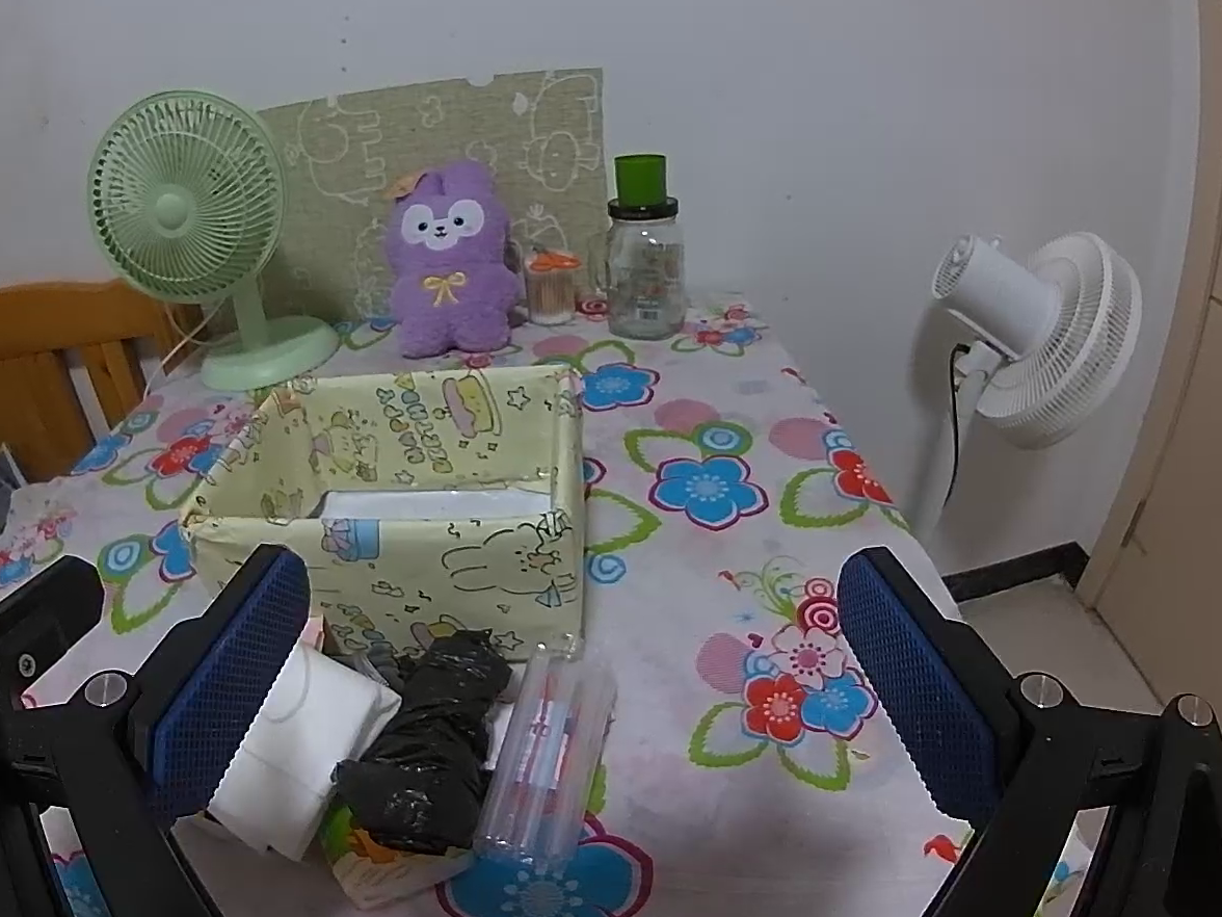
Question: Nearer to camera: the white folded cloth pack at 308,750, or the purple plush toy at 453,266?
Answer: the white folded cloth pack

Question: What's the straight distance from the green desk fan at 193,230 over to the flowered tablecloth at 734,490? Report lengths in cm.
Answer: Approximately 51.5 cm.

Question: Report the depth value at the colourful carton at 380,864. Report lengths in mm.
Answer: Its depth is about 180 mm.

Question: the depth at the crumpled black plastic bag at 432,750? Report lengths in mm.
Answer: Around 201 mm.

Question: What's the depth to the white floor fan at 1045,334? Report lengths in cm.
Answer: 60.6 cm, roughly.

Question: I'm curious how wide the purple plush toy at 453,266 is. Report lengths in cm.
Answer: Maybe 12.6 cm.

